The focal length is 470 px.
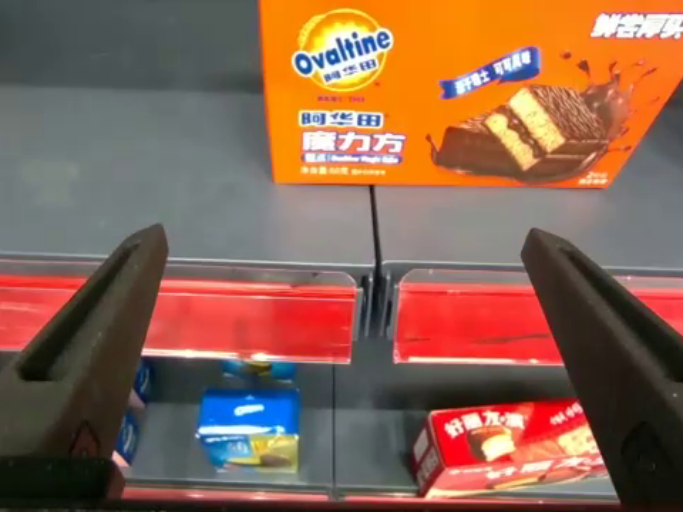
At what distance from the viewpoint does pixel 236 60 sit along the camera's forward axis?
31.9cm

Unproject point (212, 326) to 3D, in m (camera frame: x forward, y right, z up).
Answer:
(0.217, -0.062, -0.033)

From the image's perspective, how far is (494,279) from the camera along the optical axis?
0.707ft

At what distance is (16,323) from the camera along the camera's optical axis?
0.215m

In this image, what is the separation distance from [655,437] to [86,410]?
94mm

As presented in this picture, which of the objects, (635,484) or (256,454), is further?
(256,454)

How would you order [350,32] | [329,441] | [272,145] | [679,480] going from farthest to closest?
[329,441], [272,145], [350,32], [679,480]

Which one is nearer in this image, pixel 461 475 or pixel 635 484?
pixel 635 484

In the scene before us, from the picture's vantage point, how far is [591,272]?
0.348 feet

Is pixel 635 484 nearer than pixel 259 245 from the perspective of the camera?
Yes

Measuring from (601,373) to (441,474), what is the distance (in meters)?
0.427

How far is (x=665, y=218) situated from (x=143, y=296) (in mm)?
256

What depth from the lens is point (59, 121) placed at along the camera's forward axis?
0.270m

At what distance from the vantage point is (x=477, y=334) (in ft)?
0.733

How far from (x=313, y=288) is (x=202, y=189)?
0.276 feet

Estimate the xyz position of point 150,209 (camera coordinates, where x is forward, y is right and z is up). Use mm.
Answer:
(231, -98, 24)

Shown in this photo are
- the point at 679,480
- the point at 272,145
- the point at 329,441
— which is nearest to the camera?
the point at 679,480

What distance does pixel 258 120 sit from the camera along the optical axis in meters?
0.279

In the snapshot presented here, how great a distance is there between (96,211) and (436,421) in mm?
393

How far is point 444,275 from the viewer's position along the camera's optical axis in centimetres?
21.2

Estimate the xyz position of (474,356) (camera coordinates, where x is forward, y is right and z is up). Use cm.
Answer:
(22.9, 6.4, -4.8)

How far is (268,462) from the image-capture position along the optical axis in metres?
0.513

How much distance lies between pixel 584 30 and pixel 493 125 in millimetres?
51
